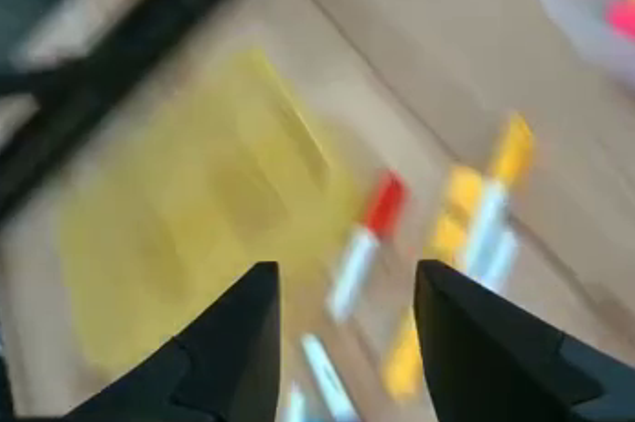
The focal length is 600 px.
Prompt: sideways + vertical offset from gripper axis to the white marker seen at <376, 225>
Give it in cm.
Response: It's 3.1 cm to the right and 8.3 cm down in the gripper's frame.

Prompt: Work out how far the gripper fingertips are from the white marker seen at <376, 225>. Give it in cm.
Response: My estimate: 23.4 cm.

